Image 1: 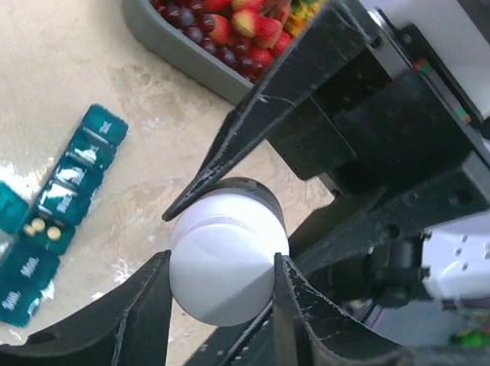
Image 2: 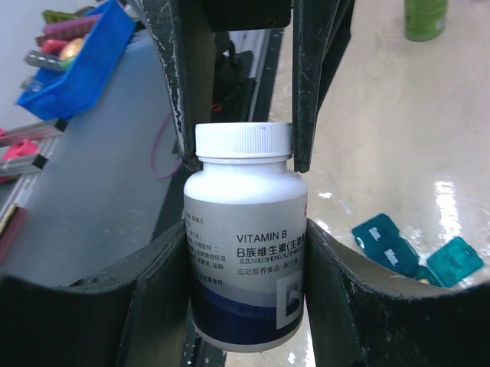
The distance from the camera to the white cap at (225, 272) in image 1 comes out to 13 cm.
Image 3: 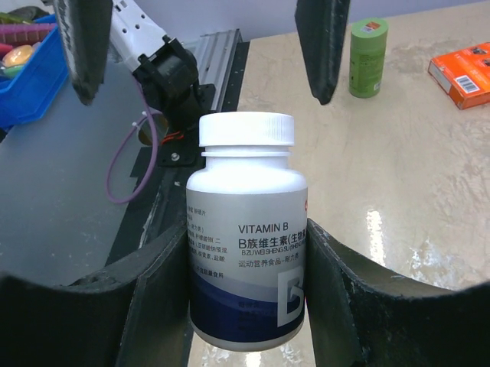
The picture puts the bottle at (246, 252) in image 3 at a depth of 10 cm.
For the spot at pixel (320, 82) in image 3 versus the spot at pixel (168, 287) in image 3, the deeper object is the spot at pixel (320, 82) in image 3.
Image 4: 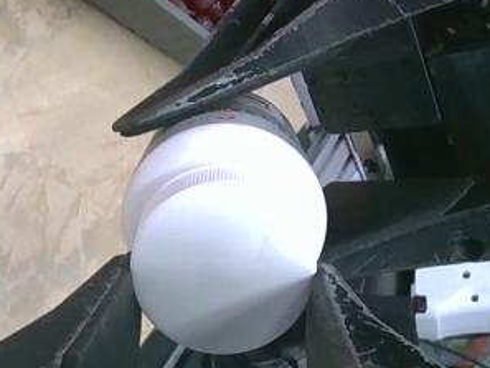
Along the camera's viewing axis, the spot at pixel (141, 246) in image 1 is 38 cm out.
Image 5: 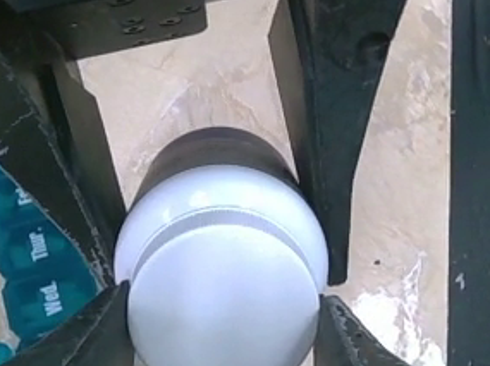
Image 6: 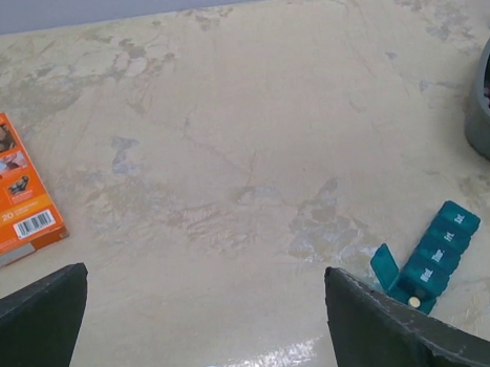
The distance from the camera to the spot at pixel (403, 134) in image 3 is 43 cm.
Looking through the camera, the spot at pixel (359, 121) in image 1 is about 17 cm away.
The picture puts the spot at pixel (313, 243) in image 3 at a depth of 12 cm.
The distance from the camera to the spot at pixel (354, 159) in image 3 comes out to 43 cm.
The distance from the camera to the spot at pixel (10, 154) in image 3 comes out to 63 cm.
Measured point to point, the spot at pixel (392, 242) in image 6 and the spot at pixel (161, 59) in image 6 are 38 cm apart.
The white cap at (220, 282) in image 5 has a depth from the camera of 13 cm.
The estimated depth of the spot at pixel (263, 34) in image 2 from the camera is 58 cm.
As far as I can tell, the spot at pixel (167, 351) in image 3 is 9 cm from the camera.
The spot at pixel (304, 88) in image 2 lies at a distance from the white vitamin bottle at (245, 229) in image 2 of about 5 cm.
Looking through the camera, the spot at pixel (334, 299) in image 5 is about 13 cm away.
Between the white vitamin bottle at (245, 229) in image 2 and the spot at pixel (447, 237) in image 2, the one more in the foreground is the white vitamin bottle at (245, 229) in image 2.
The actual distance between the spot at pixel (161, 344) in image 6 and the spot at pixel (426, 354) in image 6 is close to 31 cm.
